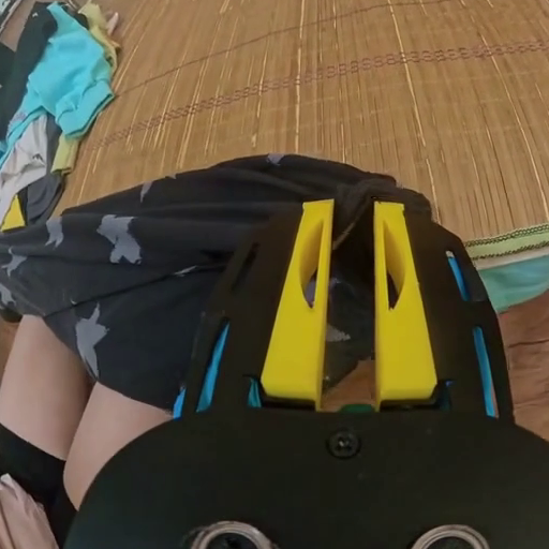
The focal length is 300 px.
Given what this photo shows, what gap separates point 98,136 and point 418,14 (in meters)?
0.451

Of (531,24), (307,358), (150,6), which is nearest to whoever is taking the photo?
(307,358)

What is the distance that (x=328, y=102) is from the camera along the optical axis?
224mm

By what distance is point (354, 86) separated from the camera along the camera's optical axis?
0.214 m

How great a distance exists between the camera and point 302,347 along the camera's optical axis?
2.84 inches

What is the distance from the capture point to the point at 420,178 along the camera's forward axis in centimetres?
18.2

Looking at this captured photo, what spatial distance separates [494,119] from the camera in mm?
160

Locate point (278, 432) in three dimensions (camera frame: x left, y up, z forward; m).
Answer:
(0.000, -0.030, 0.055)

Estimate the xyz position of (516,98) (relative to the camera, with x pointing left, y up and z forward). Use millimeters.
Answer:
(-181, 128, 151)

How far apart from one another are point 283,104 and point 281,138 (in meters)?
0.038

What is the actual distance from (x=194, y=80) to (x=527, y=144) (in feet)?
1.161

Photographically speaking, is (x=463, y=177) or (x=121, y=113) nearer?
(x=463, y=177)

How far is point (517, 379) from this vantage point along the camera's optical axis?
1.668ft

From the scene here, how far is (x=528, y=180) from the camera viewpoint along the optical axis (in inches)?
5.83

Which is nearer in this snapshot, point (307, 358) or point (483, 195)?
point (307, 358)

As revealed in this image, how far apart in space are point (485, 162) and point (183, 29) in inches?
18.14

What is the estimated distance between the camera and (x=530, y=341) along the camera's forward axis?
0.501m

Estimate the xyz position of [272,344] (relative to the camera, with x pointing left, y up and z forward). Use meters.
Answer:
(0.001, -0.017, 0.074)

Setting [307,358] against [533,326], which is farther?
[533,326]

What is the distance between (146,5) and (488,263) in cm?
77.9

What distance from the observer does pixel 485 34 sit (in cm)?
16.3

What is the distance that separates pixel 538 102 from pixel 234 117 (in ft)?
0.898

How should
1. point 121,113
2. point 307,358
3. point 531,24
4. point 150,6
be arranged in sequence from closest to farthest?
point 307,358, point 531,24, point 121,113, point 150,6
